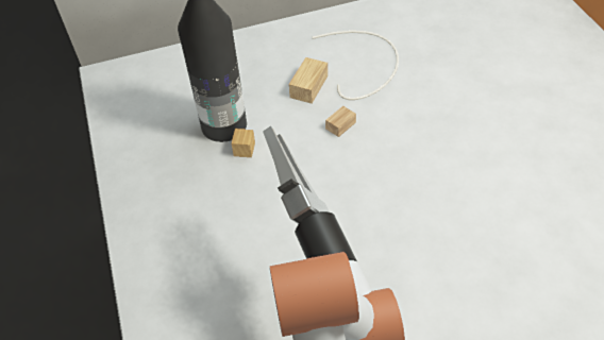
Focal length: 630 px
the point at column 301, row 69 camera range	48.6 in
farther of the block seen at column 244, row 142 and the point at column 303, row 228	The block seen at column 244, row 142
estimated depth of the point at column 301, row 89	47.5 in
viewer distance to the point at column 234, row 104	43.8 in
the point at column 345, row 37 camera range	53.1 in
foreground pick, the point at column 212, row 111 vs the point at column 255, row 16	The point at column 212, row 111
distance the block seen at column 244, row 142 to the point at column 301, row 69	8.5 in
